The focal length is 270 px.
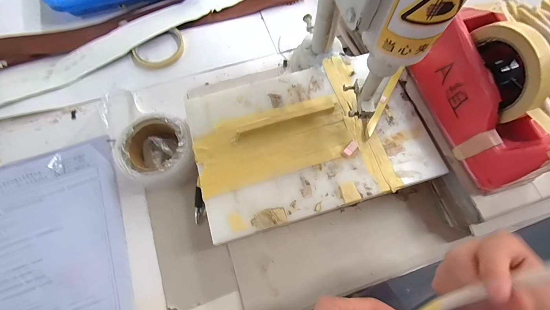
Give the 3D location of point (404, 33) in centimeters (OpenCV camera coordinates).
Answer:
(9.5, -8.9, 20.1)

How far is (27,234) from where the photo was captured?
1.213ft

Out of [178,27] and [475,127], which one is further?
[178,27]

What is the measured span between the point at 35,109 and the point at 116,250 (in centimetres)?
26.5

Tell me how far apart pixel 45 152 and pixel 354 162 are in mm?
453

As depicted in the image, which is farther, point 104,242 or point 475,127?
point 104,242

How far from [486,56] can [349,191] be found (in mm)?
214

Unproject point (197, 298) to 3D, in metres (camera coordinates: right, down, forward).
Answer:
(-0.098, 0.180, 0.345)

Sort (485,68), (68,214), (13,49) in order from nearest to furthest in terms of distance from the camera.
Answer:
(485,68), (68,214), (13,49)

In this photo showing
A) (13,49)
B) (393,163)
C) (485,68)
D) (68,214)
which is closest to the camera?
(485,68)

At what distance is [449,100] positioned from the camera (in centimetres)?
32.9

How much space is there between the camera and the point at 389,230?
377mm

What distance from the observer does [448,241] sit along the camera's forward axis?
366mm

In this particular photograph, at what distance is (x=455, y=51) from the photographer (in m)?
0.309

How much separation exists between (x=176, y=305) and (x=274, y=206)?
174 millimetres

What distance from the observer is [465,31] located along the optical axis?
299 mm

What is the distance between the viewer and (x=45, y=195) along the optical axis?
391 mm

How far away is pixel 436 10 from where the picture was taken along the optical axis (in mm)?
178

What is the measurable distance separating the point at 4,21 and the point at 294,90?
52.8 centimetres

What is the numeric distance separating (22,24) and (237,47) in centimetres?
38.0

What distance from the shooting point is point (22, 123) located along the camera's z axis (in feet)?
1.387

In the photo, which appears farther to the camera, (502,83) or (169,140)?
(169,140)

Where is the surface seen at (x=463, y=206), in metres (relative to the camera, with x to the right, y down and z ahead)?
(0.236, 0.064, 0.343)
